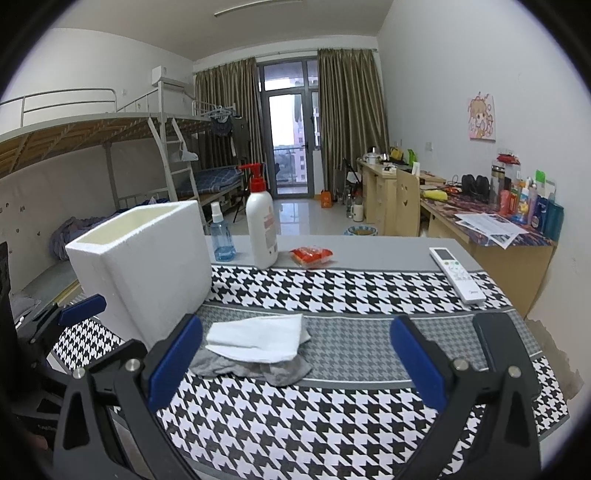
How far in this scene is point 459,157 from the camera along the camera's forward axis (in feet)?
4.121

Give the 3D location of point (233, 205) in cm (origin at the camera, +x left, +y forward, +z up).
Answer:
(102.5, 359.1, 76.5)

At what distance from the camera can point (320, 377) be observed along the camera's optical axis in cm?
22.1

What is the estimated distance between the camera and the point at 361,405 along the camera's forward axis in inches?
7.20

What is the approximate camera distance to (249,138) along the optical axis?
3.501 m

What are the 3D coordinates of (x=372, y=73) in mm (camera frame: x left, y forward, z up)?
(-1270, 2730, 2946)

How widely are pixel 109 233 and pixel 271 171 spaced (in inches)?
152.85

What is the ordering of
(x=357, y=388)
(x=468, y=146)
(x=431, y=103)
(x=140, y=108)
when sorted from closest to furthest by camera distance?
1. (x=357, y=388)
2. (x=468, y=146)
3. (x=431, y=103)
4. (x=140, y=108)

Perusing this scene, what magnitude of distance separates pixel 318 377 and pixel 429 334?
0.161 meters

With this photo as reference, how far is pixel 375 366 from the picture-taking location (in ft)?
0.741

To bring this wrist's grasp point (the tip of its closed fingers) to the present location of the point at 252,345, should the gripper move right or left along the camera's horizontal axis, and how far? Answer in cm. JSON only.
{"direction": "left", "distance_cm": 5.1}

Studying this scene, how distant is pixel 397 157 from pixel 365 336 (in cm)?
290.7

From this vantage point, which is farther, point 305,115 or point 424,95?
point 305,115

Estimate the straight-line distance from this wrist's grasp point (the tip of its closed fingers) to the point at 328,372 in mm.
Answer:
144

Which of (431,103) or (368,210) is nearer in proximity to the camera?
(431,103)

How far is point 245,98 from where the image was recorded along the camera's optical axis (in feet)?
10.533

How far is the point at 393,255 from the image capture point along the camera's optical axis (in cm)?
45.4

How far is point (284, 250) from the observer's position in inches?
19.94

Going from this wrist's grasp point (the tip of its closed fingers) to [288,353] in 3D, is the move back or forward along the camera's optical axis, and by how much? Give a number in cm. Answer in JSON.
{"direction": "forward", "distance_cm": 9.3}

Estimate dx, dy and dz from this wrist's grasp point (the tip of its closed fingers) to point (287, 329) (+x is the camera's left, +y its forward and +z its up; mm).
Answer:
(11, 120, -53)

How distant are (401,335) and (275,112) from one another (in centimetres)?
423.9

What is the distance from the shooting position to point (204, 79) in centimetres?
309.5

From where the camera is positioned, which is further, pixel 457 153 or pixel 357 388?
pixel 457 153

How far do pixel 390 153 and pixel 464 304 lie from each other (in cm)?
291.1

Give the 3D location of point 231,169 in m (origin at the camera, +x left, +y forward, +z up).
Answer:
(1.102, 3.574, 1.399)

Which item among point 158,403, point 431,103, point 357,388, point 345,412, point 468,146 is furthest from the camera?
point 431,103

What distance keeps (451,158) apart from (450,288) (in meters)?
1.625
